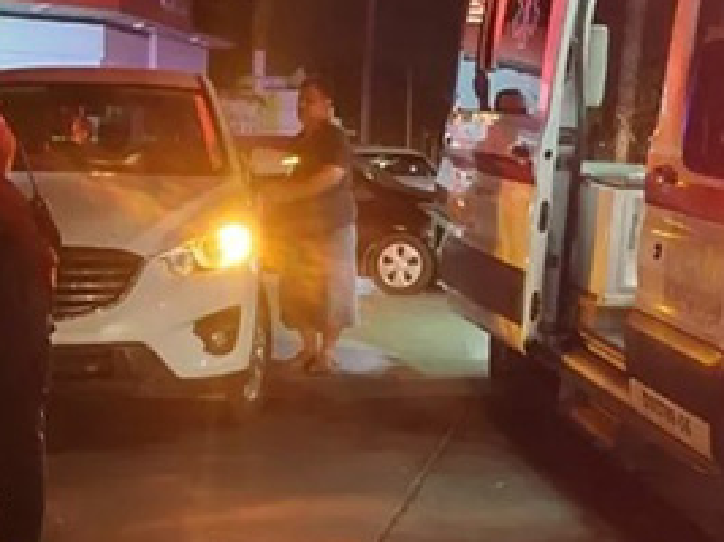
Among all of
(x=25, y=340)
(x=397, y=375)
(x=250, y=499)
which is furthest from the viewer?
(x=397, y=375)

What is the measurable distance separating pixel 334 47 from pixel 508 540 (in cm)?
4256

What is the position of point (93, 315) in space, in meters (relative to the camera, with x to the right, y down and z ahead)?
(-1.22, 0.20, 6.79)

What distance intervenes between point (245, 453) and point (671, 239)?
2.39 metres

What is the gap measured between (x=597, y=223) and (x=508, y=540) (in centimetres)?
170

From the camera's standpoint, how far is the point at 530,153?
22.5 ft

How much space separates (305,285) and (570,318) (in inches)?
94.2

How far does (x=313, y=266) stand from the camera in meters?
8.80

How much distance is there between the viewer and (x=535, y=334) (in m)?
6.83

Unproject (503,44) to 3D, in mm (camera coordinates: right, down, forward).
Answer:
(725, -1170, 7853)

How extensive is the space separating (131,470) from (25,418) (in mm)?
2288

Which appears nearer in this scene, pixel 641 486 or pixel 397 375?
pixel 641 486

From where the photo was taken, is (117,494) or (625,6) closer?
(117,494)

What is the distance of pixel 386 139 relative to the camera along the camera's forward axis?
5005cm

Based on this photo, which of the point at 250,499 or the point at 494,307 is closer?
the point at 250,499

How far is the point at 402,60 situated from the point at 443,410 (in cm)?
4047

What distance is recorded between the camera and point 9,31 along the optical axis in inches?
1040

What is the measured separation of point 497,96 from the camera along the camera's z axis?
7526 millimetres

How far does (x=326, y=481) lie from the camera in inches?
251

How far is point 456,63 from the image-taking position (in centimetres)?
917

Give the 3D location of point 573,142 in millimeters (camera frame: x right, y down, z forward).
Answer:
(935, -571, 6755)

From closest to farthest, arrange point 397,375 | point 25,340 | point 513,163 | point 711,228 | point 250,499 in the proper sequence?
point 25,340
point 711,228
point 250,499
point 513,163
point 397,375

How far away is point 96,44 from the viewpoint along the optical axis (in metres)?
27.3
